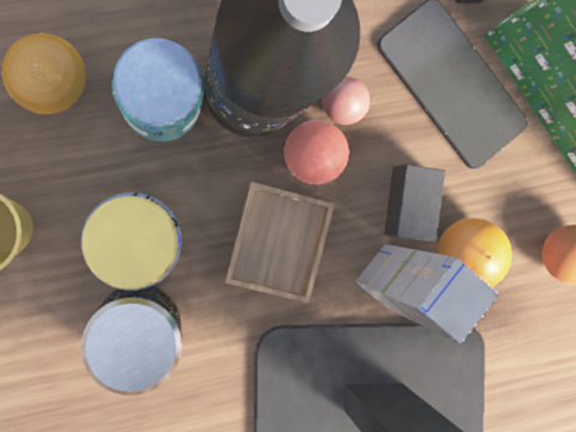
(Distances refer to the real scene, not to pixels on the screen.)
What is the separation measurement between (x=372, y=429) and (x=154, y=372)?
0.176m

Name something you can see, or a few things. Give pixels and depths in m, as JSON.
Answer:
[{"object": "bottle", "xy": [278, 44], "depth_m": 0.410}, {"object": "ball", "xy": [347, 101], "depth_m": 0.653}, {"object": "box", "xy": [415, 202], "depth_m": 0.661}]

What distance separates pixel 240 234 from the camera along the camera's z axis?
0.662m

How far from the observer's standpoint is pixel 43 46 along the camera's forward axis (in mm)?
602

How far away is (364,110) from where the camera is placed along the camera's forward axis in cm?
66.4

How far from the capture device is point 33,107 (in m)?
0.615

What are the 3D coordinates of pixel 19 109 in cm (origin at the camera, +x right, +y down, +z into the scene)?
(-23.1, -9.2, 65.4)

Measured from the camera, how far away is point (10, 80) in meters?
0.604

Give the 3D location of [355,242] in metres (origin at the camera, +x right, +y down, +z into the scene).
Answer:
(0.063, 0.025, 0.699)

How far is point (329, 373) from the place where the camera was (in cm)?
68.7

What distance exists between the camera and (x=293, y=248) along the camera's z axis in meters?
0.688

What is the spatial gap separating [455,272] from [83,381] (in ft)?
1.141

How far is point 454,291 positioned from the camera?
519mm

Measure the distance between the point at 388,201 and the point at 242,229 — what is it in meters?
0.142

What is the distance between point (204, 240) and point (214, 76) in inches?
7.67
